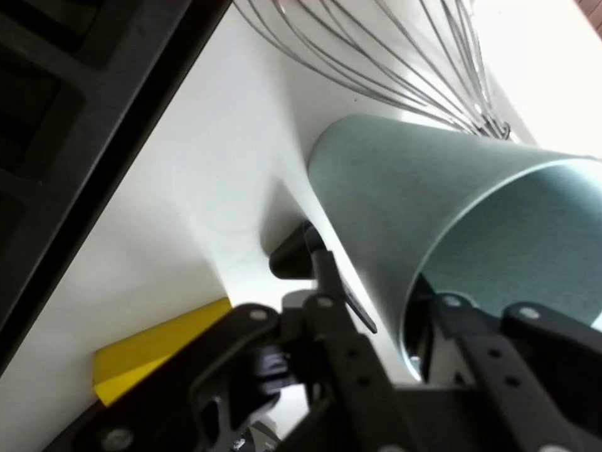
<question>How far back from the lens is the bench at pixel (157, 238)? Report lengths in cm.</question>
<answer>Approximately 23.7 centimetres</answer>
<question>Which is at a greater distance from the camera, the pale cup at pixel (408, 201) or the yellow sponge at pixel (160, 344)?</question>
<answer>The yellow sponge</answer>
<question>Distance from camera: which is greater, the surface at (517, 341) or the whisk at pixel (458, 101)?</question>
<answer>The whisk at pixel (458, 101)</answer>
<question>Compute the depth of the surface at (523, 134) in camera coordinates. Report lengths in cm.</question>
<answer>Approximately 28.4 centimetres</answer>
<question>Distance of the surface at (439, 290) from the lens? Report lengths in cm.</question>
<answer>Approximately 20.6 centimetres</answer>
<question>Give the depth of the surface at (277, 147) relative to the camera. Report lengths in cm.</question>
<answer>Approximately 23.7 centimetres</answer>
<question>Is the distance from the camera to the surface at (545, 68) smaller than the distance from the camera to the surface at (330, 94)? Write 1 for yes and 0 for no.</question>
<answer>0</answer>
